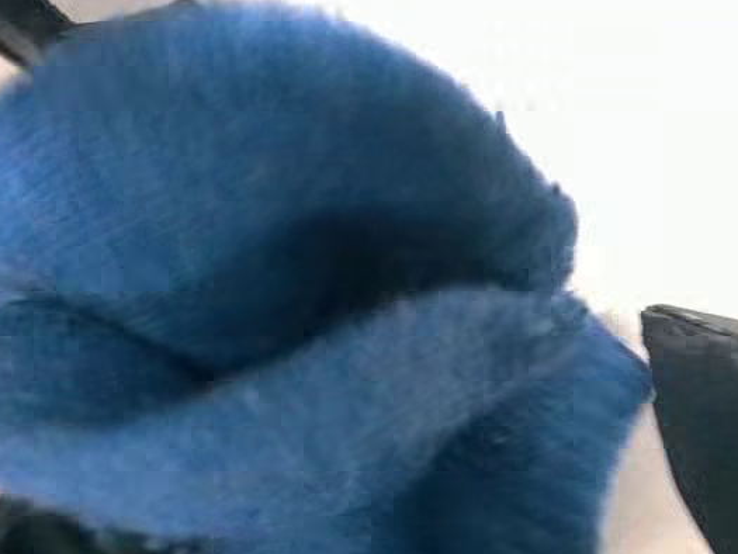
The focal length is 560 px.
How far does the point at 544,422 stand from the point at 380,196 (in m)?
0.038

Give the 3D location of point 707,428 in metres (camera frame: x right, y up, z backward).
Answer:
(0.046, -0.021, -0.074)

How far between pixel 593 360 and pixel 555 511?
2.4cm

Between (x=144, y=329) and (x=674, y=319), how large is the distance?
75 mm

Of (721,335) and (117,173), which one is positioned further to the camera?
(721,335)

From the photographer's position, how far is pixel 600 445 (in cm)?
7.8

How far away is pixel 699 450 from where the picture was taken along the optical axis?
0.076m

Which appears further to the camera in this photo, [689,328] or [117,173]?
[689,328]

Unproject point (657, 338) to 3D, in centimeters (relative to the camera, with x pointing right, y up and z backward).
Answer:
(4.5, -1.0, -8.5)

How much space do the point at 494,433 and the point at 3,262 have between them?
0.060 meters

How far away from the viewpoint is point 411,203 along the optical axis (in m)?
0.065

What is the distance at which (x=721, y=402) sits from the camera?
7.1 cm

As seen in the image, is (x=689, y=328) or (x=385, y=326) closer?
(x=385, y=326)

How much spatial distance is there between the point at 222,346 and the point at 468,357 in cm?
2.9

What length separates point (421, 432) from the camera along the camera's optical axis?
0.063 meters

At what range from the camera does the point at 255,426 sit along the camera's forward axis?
0.184ft

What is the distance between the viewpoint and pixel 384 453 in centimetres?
6.1

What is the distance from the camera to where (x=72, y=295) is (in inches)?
2.43

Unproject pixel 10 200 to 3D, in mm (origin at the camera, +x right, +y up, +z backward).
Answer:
(-34, 7, -53)

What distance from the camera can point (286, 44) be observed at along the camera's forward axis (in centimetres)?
5.4

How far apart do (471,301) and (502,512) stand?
2.7 cm
